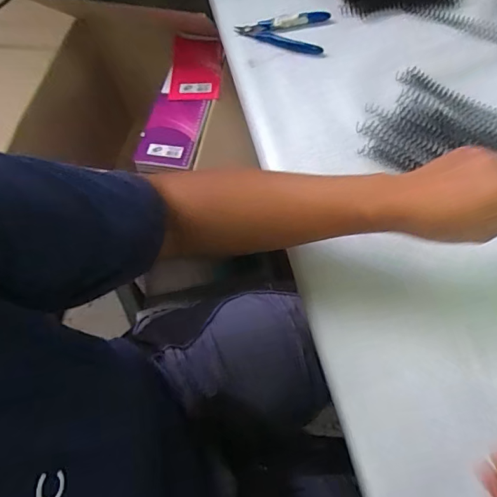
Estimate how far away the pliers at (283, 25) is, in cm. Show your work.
Opposite edges: (235, 30), (323, 49)
True span across the line of sight ~ 11.9 cm
Apparent span = sqrt((323 - 235)**2 + (49 - 30)**2) = 90 px
Focal length ~ 430 px
Depth = focal length * true span / apparent span = 430 * 11.9 / 90 = 56.9 cm
